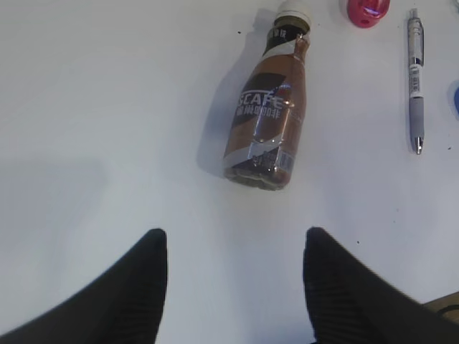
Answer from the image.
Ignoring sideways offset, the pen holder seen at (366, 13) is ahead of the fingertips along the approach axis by 27 centimeters.
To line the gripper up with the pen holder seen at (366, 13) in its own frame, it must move 8 centimeters up.
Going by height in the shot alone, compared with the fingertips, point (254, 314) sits lower.
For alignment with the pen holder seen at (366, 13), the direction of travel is right.
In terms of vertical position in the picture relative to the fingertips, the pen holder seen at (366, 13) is further up.
